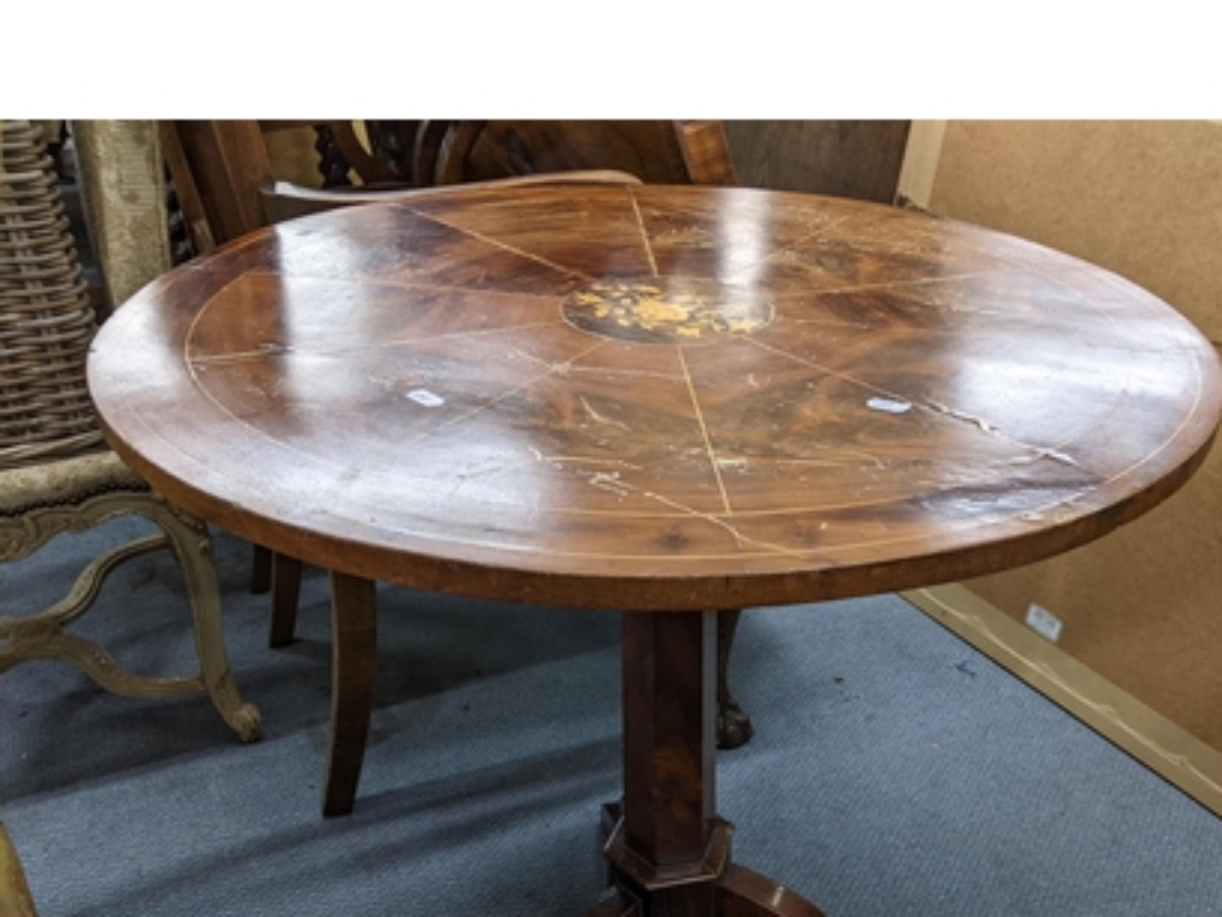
In this image, is the carved chair leg at column 207, row 616 over 4 ft away from the camera? Reply YES or NO.
Answer: YES.
Tell me how far into the scene the wooden chair leg at column 351, row 688 sits, measured from the camera. (Unit: feet) Just the number.
Answer: 6.1
the depth at the spot at column 987, row 132, in feet? Just the number.
Answer: 6.9
The spot at column 1145, row 900 farther than the spot at column 670, row 413 by, in feet? Just the number.
Answer: 1.7
How far are the wooden chair leg at column 351, row 688 and the carved chair leg at column 207, row 616 from each other, in feet? Just the number.
Answer: 0.7
